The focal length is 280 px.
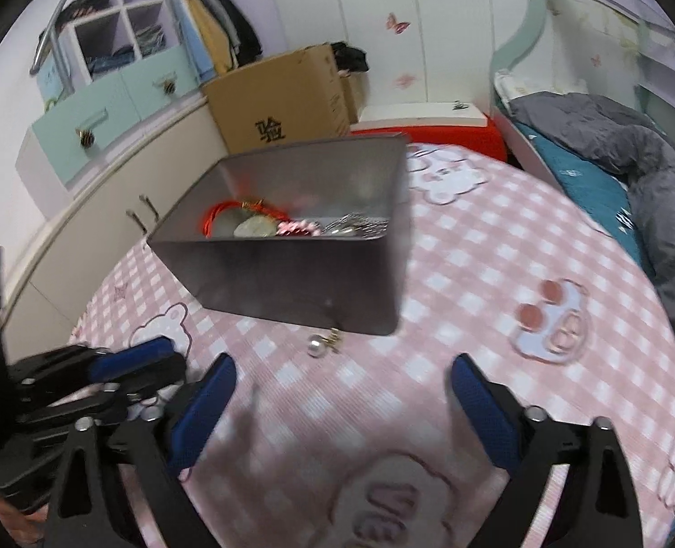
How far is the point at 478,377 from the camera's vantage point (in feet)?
0.283

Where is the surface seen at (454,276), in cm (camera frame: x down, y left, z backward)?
(0.1, -6.8, -15.4)

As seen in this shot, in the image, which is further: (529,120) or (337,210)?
(529,120)

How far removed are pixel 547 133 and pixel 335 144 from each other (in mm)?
1124

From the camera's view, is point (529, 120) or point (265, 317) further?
point (529, 120)

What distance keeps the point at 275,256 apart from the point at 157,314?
0.150 m

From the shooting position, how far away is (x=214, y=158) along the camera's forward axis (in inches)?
37.30

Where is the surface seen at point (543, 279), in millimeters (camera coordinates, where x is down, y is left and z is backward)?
(3, -125, -135)

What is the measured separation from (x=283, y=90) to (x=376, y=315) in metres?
0.929

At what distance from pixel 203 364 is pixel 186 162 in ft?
2.988

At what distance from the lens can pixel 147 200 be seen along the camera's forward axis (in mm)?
665

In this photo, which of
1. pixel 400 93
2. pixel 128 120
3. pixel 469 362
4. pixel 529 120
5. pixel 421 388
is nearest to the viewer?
pixel 469 362

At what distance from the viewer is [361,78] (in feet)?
4.121

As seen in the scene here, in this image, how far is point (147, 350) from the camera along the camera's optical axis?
0.426 ft

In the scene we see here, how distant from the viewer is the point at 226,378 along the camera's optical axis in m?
0.098

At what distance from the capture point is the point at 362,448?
0.347 ft

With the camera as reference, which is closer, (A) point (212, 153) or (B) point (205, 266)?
(B) point (205, 266)

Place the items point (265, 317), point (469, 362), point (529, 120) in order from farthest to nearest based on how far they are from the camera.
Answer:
1. point (529, 120)
2. point (265, 317)
3. point (469, 362)

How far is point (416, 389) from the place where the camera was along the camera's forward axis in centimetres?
11.8

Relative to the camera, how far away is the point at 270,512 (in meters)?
0.090

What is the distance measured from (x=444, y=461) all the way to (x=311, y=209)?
7.25 inches

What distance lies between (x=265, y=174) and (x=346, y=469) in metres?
0.189

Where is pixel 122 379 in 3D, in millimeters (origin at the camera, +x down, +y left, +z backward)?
(51, 107, -100)
